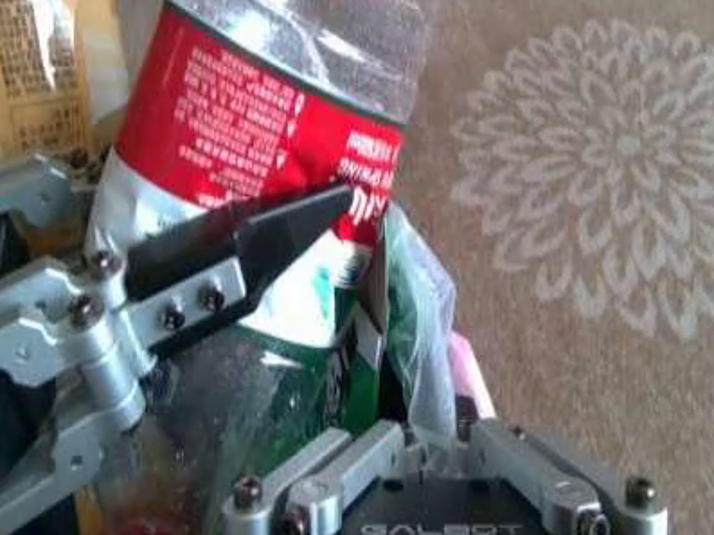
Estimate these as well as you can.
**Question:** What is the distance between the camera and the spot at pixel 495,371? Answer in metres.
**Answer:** ~0.57 m

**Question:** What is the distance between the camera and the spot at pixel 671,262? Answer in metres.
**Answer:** ~0.60 m

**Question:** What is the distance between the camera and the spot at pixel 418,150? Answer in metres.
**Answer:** ~0.76 m

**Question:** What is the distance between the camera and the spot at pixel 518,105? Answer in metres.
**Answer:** ~0.78 m

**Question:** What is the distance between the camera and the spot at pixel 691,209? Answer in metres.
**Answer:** ~0.63 m

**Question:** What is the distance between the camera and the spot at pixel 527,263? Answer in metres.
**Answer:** ~0.64 m

